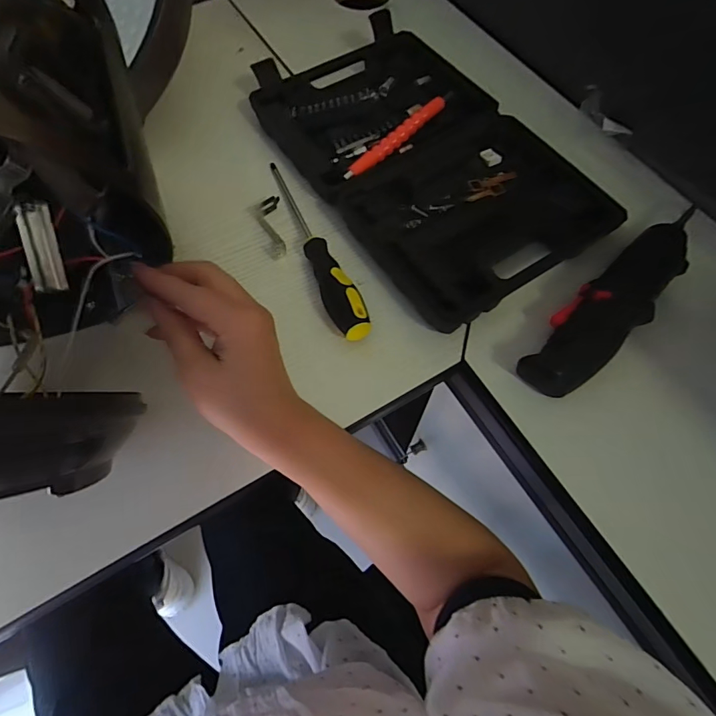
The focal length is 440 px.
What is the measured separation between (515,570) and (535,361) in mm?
159

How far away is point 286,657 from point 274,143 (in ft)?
1.70

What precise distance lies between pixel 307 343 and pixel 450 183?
212mm

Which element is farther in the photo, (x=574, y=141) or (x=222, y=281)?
(x=574, y=141)

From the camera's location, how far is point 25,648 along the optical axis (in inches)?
19.38

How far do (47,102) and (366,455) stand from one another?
26.4 cm

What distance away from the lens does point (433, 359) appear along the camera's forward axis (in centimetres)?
36.5

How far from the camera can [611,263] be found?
37.9 cm

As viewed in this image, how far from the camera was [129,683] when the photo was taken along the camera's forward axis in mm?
457

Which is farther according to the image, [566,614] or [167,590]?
[167,590]

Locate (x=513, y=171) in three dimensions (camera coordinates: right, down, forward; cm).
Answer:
(15.6, -18.7, 43.5)

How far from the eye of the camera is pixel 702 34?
380mm

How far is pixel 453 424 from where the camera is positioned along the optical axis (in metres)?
0.55

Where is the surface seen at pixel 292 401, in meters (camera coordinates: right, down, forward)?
(-0.039, 0.026, 0.263)

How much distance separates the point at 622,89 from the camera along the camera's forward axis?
1.432 feet

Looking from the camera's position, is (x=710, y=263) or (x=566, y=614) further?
(x=710, y=263)

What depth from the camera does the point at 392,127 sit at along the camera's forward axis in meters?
0.45

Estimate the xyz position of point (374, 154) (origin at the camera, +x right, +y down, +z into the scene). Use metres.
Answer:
(0.016, -0.199, 0.425)

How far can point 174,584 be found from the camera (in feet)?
2.99

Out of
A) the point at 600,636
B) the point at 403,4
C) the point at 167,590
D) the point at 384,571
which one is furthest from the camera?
the point at 167,590

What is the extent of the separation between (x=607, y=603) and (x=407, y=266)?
36.8 centimetres

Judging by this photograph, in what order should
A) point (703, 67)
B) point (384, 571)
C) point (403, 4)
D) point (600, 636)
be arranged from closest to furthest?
point (600, 636) < point (384, 571) < point (703, 67) < point (403, 4)

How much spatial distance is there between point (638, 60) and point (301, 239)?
1.214 ft
